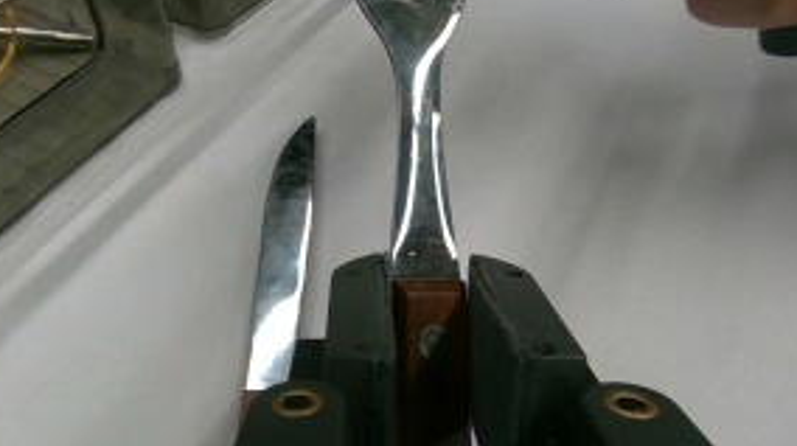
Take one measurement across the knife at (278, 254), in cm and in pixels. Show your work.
Real size ≈ 1.5 cm
Edge pixels: (258, 252), (306, 258)
Size in pixels = √((306 - 258)² + (258 - 252)²) = 48 px
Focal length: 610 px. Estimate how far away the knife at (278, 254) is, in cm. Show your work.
Distance from the camera = focal length · real size / size in pixels = 610 · 1.5 / 48 = 19.1 cm
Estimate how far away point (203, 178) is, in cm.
21.2
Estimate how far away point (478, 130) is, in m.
0.23
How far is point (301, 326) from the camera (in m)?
0.18
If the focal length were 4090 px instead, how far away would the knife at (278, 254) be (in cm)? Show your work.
Distance from the camera = focal length · real size / size in pixels = 4090 · 1.5 / 48 = 127.8 cm
